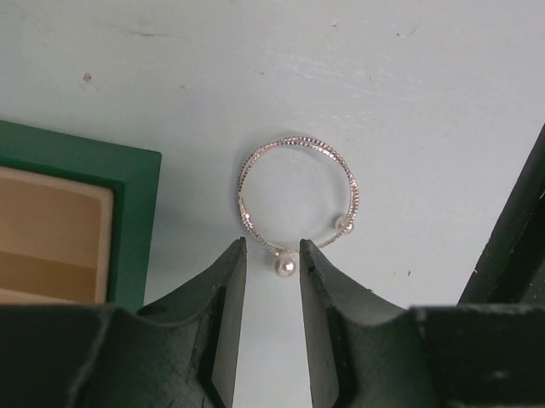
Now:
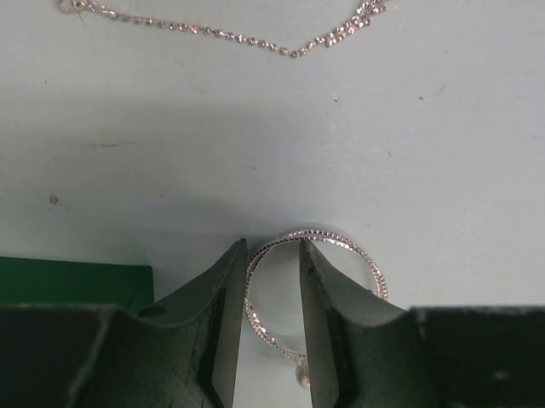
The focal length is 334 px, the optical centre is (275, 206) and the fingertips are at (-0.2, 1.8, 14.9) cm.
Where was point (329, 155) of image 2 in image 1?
[323, 71]
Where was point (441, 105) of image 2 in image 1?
[413, 43]
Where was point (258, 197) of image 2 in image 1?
[262, 100]
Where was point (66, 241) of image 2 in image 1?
[91, 119]
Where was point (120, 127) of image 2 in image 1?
[159, 19]
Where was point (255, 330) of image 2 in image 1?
[244, 222]
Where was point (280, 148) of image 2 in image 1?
[285, 59]
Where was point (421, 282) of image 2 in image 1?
[386, 199]
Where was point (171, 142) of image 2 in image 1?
[199, 41]
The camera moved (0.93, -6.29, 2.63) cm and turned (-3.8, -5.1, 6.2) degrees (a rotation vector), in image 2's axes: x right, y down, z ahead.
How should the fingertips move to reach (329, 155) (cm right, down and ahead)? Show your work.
Match in image 1: (323, 71)
Lens distortion: small
With the camera's turn undone = (323, 71) rotated by (3.8, 5.1, -6.2) degrees = (339, 36)
Disparity in y = 36 - 155 = -119 px
Pixels from centre = 36 - 206 = -170 px
Depth = (focal length * move down - pixels from centre * move ahead) / disparity = (334 * (-6.29) - (-170) * 2.63) / (-119) = (-2100.86 - (-447.1)) / (-119) = -1653.76 / (-119) = 13.9 cm
Right of the camera = (x - centre x) * depth / focal length = (329 - 275) * 13.9 / 334 = 2.2 cm
Down from the camera = (y - centre y) * depth / focal length = (155 - 206) * 13.9 / 334 = -2.1 cm
From the fingertips = (right, down, depth) - fingertips = (2.2, -2.1, 13.9) - (-0.2, 1.8, 14.9) = (2.4, -3.9, -1.0) cm
Between the fingers? no
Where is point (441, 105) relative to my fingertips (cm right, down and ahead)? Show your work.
Match in image 1: (413, 43)
Lens distortion: small
With the camera's turn undone = (413, 43) rotated by (3.8, 5.1, -6.2) degrees = (434, -10)
Disparity in y = -10 - 105 = -115 px
Pixels from centre = -10 - 206 = -216 px
Depth = (focal length * move down - pixels from centre * move ahead) / disparity = (334 * (-6.29) - (-216) * 2.63) / (-115) = (-2100.86 - (-568.08)) / (-115) = -1532.78 / (-115) = 13.3 cm
Right of the camera = (x - centre x) * depth / focal length = (441 - 275) * 13.3 / 334 = 6.6 cm
Down from the camera = (y - centre y) * depth / focal length = (105 - 206) * 13.3 / 334 = -4.0 cm
From the fingertips = (right, down, depth) - fingertips = (6.6, -4.0, 13.3) - (-0.2, 1.8, 14.9) = (6.8, -5.8, -1.6) cm
Between the fingers? no
